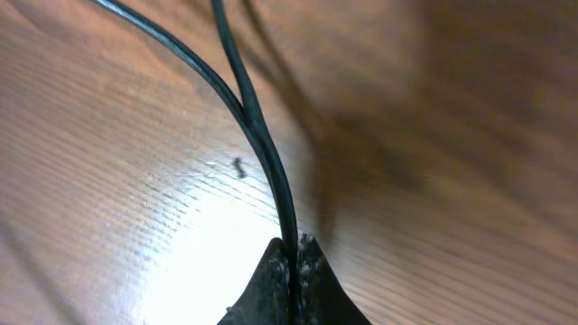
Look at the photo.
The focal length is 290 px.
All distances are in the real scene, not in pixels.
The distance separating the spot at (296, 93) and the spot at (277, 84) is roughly 9 mm.
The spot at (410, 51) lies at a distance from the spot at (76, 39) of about 148 mm.
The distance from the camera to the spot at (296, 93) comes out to 124 mm.
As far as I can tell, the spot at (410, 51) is 117 mm from the camera.
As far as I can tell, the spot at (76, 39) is 133 mm from the camera.
